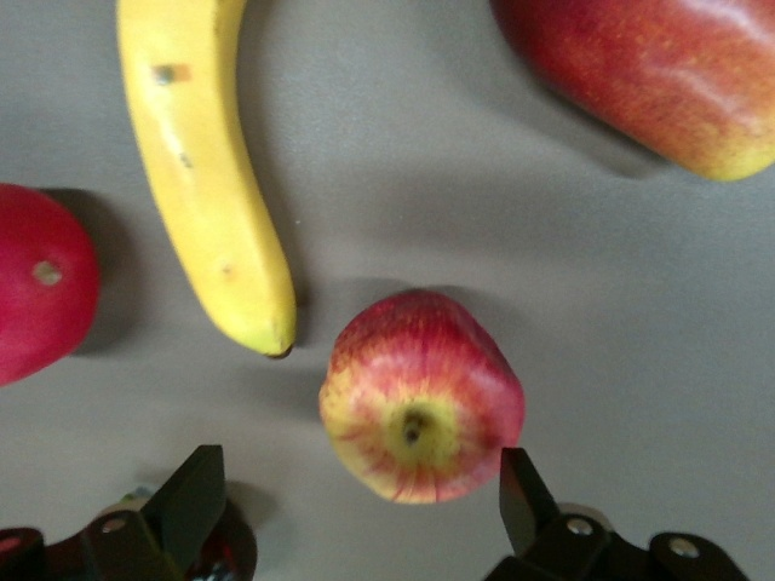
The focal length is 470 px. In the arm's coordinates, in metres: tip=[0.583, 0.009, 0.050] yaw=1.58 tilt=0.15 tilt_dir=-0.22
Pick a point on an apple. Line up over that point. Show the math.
Apple: pixel (422, 400)
Spot straight below the gripper: (361, 473)
Gap right in the picture ~ 0.021 m
Gap up in the picture ~ 0.034 m
Picture right, in the arm's axes = (cos(yaw), sin(yaw)) = (cos(1.58), sin(1.58)) = (-0.009, 1.000)
Picture up, in the arm's axes = (-sin(yaw), cos(yaw)) = (-1.000, -0.009)
Move = gap right * picture right + gap up * picture up = 0.021 * (-0.009, 1.000) + 0.034 * (-1.000, -0.009) = (-0.034, 0.021) m
Target = tip + move = (0.583, 0.009) + (-0.034, 0.021) = (0.549, 0.030) m
Distance to move = sqrt((-0.034)**2 + 0.021**2) = 0.040 m
Lined up already (within 0.02 m)? 0.040 >= 0.02, so no
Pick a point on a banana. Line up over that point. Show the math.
Banana: pixel (205, 183)
Spot straight below the gripper: (361, 473)
Gap right in the picture ~ -0.049 m
Gap up in the picture ~ 0.100 m
Picture right, in the arm's axes = (cos(yaw), sin(yaw)) = (cos(1.58), sin(1.58)) = (-0.009, 1.000)
Picture up, in the arm's axes = (-sin(yaw), cos(yaw)) = (-1.000, -0.009)
Move = gap right * picture right + gap up * picture up = -0.049 * (-0.009, 1.000) + 0.100 * (-1.000, -0.009) = (-0.100, -0.050) m
Target = tip + move = (0.583, 0.009) + (-0.100, -0.050) = (0.483, -0.041) m
Distance to move = sqrt((-0.100)**2 + (-0.050)**2) = 0.112 m
Lined up already (within 0.02 m)? 0.112 >= 0.02, so no
